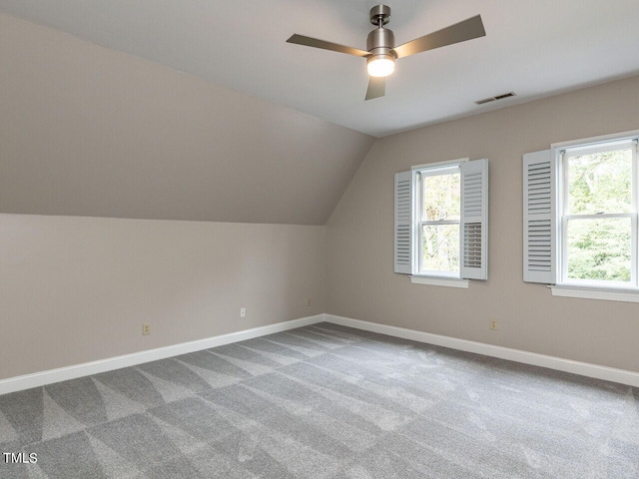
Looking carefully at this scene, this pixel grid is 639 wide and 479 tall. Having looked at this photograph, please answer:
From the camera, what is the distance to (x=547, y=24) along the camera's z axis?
2498 mm

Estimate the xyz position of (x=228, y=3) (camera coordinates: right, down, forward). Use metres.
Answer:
(-0.54, -1.40, 2.29)

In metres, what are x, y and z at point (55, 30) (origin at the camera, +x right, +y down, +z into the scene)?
(-1.74, -1.38, 2.55)

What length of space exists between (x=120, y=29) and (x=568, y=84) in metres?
3.67

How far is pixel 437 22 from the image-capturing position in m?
2.48

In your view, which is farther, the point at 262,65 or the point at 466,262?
the point at 466,262

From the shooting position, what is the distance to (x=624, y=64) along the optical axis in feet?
10.1

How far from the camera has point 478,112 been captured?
13.9 ft

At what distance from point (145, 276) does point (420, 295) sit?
10.5ft

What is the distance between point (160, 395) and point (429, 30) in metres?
3.40

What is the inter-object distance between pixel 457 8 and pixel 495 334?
3.22 m

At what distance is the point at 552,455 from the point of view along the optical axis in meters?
2.31

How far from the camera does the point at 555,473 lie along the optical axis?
2133 mm

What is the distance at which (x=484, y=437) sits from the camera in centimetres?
251

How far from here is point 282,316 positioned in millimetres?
5418

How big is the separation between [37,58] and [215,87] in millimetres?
1283

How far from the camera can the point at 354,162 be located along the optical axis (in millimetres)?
5359

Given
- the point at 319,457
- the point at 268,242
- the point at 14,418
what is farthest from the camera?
the point at 268,242

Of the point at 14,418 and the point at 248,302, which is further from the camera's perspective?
the point at 248,302

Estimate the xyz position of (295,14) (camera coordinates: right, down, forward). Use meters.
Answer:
(-0.15, -1.39, 2.40)

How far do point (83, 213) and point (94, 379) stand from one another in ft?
5.04

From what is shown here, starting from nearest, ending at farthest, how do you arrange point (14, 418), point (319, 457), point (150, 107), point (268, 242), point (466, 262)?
1. point (319, 457)
2. point (14, 418)
3. point (150, 107)
4. point (466, 262)
5. point (268, 242)

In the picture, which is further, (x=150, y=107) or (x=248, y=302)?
(x=248, y=302)
